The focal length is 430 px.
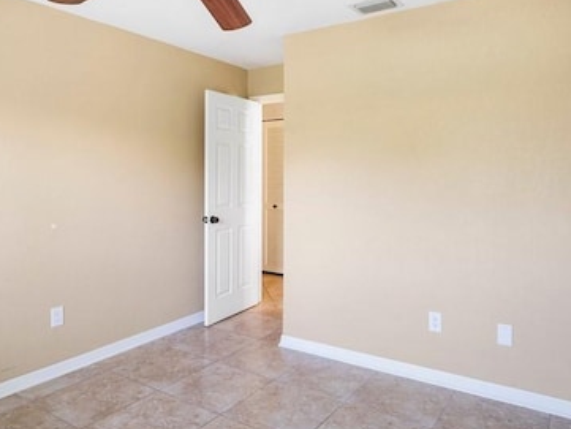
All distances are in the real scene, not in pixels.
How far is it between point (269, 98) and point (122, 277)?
2.19 meters

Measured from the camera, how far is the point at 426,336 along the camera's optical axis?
2800mm

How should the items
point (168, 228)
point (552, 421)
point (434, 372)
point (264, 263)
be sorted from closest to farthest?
point (552, 421)
point (434, 372)
point (168, 228)
point (264, 263)

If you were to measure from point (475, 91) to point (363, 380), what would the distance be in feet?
6.32

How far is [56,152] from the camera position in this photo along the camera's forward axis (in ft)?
9.32

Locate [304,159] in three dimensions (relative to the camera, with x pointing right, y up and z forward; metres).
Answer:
(0.14, 0.42, 3.21)

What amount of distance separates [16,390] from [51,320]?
0.42m

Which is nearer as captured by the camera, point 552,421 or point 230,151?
point 552,421

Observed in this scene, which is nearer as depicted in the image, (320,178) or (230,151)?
(320,178)

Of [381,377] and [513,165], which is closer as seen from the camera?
[513,165]

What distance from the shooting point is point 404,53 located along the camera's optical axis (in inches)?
108

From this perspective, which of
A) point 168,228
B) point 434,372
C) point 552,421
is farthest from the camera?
point 168,228

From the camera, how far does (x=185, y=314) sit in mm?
3839

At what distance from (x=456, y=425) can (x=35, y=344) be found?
252 centimetres

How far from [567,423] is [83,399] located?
8.75 feet

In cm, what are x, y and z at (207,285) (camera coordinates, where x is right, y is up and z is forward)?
(-66, -60, 379)

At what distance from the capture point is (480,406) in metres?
2.53

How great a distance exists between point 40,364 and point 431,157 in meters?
2.79

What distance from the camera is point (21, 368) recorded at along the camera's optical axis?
9.05ft

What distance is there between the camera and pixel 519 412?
2.45 meters

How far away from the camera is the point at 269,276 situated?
5900 mm

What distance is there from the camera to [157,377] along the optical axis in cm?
290

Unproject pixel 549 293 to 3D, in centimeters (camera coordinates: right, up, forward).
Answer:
(144, -42, 238)
